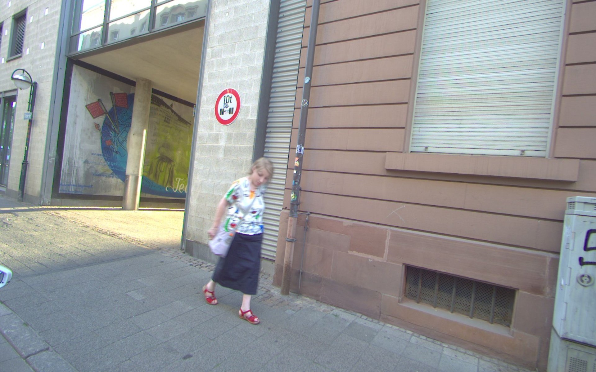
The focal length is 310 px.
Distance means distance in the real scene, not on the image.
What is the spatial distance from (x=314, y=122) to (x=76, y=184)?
8.76m

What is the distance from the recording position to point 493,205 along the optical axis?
297cm

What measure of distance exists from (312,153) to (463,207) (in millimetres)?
1878

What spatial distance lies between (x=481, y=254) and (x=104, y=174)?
10780 mm

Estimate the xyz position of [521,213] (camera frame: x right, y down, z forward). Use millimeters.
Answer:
(2078, 170, 2862)

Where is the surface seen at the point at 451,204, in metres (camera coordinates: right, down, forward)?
(1.57, 0.10, 3.16)

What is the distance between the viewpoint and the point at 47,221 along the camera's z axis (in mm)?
6986

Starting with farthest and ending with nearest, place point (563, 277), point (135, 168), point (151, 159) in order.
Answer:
point (151, 159), point (135, 168), point (563, 277)

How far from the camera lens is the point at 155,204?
11590mm

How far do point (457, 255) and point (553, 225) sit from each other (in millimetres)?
830

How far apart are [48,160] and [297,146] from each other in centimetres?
839

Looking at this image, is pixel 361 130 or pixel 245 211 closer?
pixel 245 211

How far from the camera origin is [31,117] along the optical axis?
9004 millimetres

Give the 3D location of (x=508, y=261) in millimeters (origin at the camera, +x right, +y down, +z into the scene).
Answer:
(1947, 601, 2845)

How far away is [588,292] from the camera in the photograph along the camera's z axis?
2294 mm

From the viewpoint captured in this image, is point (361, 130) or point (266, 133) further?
point (266, 133)

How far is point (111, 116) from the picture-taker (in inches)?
392

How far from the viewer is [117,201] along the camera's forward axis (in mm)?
10407

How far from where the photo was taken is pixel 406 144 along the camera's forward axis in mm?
3449

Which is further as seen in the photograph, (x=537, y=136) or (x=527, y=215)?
(x=537, y=136)

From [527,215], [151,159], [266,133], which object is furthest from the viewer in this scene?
[151,159]

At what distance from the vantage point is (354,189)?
372cm

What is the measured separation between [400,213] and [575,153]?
1584 millimetres
